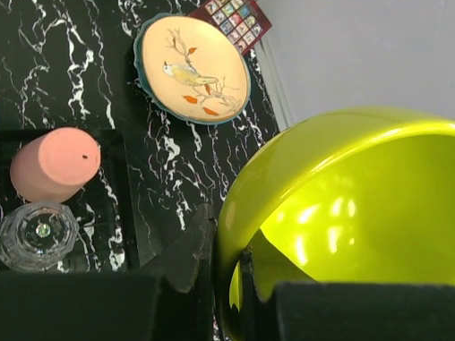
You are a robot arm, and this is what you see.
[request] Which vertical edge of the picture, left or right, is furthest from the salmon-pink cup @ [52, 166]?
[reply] right
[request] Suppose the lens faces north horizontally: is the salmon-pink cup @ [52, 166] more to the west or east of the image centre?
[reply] west
